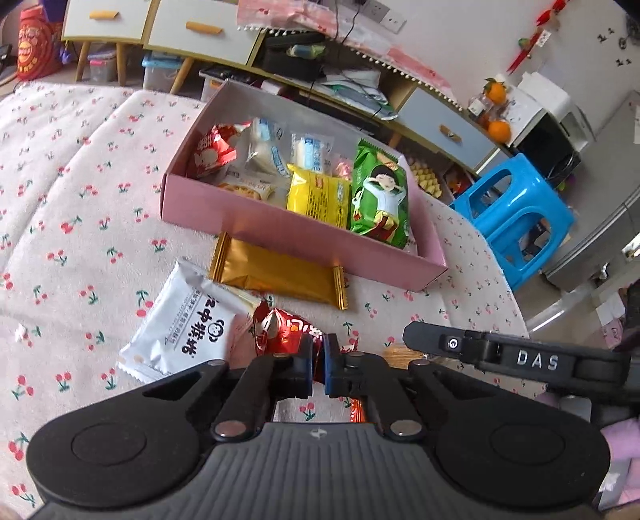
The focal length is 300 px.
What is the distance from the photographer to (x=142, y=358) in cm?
13.3

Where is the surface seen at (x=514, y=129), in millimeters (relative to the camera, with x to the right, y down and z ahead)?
(826, -598, 938)

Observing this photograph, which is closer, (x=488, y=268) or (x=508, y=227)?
(x=488, y=268)

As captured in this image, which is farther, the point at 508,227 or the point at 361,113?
the point at 361,113

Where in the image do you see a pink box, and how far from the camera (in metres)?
[280, 229], 0.209 metres

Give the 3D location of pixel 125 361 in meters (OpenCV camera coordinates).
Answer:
(-0.104, 0.048, 0.131)

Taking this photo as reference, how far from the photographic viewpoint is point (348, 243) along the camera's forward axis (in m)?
0.222

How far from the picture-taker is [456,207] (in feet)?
3.477

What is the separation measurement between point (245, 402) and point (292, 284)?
0.143 m

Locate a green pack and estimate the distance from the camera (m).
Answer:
(380,195), 0.237 m

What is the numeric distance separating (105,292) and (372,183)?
218mm

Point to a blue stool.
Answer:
(516, 215)

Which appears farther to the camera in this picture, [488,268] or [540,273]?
[540,273]

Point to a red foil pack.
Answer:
(282, 330)

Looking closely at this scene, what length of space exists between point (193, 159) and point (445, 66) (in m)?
1.263

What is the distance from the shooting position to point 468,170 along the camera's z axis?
3.699 feet

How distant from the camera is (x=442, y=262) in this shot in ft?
0.867

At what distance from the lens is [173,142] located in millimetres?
245

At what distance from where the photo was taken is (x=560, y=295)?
1572 millimetres

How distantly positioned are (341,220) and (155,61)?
3.267ft

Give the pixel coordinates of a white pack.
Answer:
[188,320]

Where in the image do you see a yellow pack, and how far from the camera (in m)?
[318, 193], 0.242 m

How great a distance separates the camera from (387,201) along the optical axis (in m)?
0.237
